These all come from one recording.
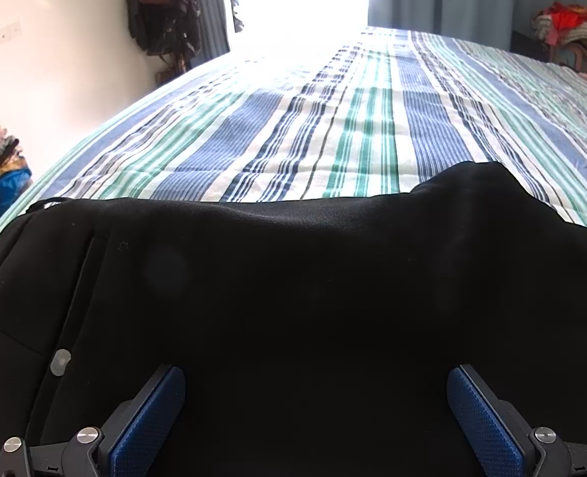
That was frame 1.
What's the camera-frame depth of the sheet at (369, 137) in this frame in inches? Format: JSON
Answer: {"answer_in": 10.4}
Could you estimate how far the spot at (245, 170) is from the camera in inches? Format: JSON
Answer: {"answer_in": 9.5}
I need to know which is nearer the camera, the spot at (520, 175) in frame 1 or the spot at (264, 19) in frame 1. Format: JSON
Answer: {"answer": "spot at (520, 175) in frame 1"}
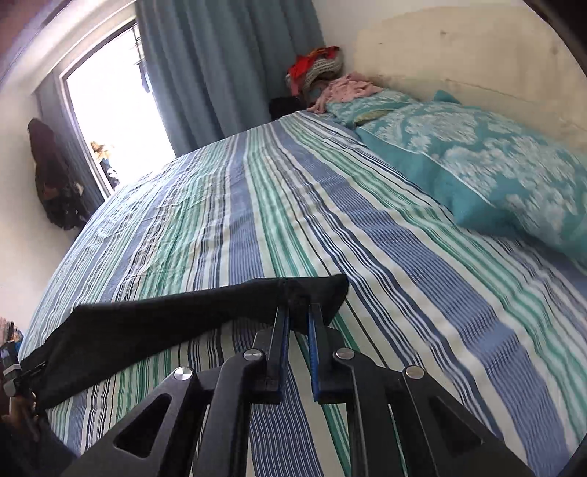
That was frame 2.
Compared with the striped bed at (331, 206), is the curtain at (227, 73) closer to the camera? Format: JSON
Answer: {"answer": false}
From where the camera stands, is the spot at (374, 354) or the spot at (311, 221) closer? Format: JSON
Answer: {"answer": "spot at (374, 354)"}
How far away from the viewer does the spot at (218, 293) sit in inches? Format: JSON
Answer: {"answer_in": 7.3}
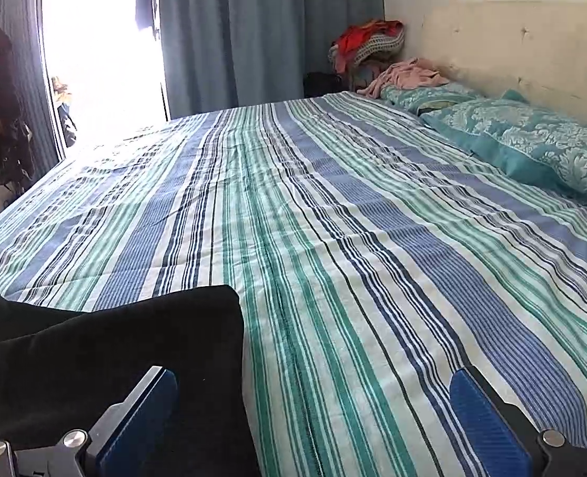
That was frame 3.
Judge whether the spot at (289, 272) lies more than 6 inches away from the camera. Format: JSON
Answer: {"answer": true}
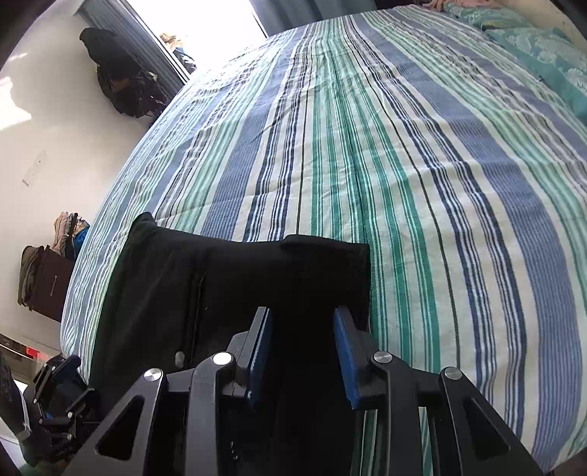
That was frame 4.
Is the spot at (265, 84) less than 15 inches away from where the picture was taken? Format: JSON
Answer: {"answer": false}
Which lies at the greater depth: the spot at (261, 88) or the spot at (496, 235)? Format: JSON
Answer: {"answer": "spot at (261, 88)"}
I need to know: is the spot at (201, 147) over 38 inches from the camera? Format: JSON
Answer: {"answer": false}
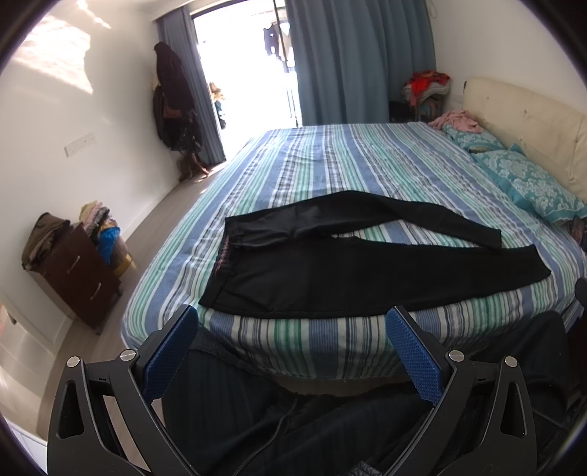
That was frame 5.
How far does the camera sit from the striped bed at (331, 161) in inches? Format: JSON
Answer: {"answer_in": 38.8}
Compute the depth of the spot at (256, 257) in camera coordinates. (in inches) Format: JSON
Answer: {"answer_in": 19.9}
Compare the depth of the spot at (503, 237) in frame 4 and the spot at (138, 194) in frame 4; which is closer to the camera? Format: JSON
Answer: {"answer": "spot at (503, 237) in frame 4"}
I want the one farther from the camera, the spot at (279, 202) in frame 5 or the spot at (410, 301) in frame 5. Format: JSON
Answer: {"answer": "spot at (279, 202) in frame 5"}
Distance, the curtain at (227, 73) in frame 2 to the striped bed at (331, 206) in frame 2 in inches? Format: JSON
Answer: {"answer_in": 70.9}
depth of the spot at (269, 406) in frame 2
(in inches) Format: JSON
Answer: {"answer_in": 6.1}
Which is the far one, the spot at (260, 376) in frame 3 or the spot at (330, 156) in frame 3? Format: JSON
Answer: {"answer": "spot at (330, 156) in frame 3"}
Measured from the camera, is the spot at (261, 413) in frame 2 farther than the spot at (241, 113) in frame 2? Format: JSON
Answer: {"answer": false}
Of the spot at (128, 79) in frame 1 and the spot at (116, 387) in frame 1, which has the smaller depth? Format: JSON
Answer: {"answer": "spot at (116, 387) in frame 1"}
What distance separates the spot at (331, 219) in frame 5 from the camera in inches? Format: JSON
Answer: {"answer_in": 22.8}
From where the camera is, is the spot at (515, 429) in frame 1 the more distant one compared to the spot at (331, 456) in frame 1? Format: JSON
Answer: {"answer": false}
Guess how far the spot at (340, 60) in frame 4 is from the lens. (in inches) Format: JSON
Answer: {"answer_in": 17.6}
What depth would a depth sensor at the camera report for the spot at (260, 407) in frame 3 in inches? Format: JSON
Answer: {"answer_in": 6.7}
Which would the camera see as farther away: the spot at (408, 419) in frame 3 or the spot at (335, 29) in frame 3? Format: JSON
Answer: {"answer": "spot at (335, 29) in frame 3"}
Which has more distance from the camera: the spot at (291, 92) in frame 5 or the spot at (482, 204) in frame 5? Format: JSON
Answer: {"answer": "spot at (291, 92) in frame 5"}
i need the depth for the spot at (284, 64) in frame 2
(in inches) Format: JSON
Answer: {"answer_in": 58.9}
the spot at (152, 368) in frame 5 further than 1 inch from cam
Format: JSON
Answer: {"answer": true}
